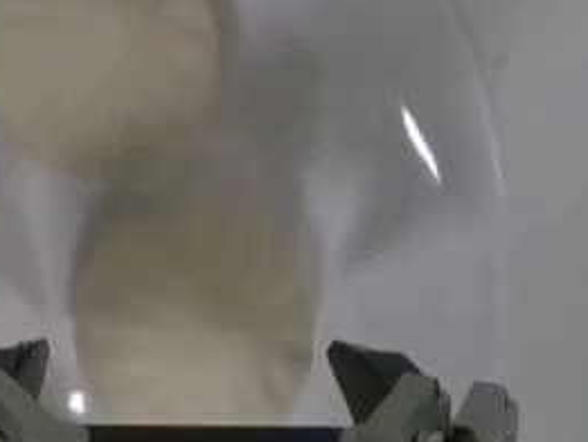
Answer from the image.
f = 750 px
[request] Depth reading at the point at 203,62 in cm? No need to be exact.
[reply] 23 centimetres
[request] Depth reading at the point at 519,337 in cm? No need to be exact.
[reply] 31 centimetres
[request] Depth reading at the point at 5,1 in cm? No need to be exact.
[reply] 21 centimetres
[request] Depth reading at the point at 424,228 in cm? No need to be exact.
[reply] 28 centimetres
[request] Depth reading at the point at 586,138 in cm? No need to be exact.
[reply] 32 centimetres
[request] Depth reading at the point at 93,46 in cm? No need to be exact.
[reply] 22 centimetres
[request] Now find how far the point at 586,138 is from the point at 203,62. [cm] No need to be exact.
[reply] 16 centimetres
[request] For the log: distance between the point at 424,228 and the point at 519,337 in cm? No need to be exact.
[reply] 6 centimetres
